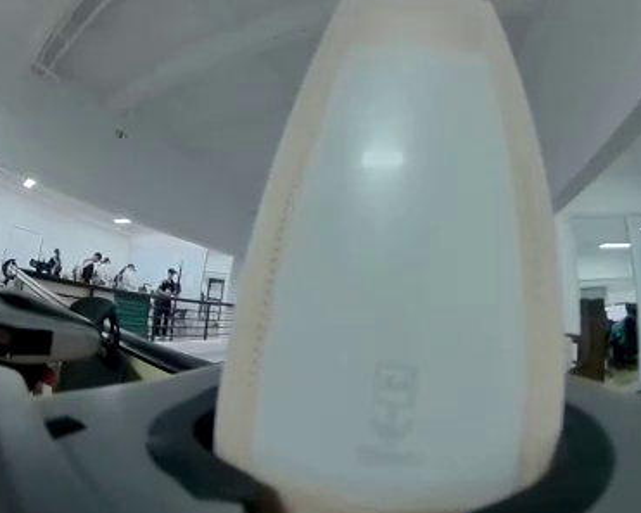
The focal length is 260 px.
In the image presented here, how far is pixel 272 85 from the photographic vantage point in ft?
9.156

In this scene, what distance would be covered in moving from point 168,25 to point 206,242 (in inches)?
169.92

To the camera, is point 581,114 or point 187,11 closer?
point 581,114

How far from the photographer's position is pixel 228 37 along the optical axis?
2184mm

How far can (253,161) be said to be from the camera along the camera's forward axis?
455.6 cm

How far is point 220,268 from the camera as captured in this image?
7.363m

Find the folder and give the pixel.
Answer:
(386,246)

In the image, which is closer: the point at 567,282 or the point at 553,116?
the point at 553,116

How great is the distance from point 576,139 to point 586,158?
20.1 cm

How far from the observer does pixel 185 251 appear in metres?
7.183

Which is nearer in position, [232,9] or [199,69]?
[232,9]

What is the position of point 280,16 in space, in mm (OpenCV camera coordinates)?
(-488, -2209, 1892)

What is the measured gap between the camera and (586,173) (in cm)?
115.2

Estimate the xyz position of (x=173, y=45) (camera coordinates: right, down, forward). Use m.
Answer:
(-1.807, -2.293, 2.324)

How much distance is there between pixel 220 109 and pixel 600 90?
4140 mm

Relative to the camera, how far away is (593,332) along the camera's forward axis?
1248 mm

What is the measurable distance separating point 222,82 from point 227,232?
372.8cm

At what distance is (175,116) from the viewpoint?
11.750ft
